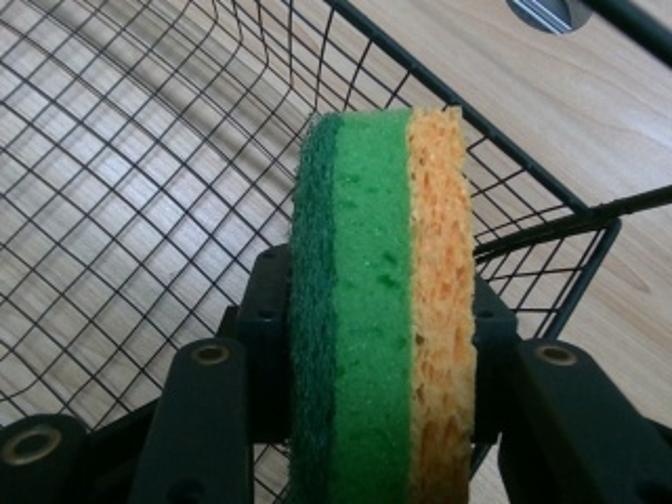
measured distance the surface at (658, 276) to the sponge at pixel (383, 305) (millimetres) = 199
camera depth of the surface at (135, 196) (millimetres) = 167
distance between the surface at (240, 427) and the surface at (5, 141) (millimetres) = 164
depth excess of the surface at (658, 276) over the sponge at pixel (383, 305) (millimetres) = 146
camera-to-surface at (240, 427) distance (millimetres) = 56
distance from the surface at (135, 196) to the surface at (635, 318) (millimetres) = 209
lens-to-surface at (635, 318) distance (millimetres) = 197
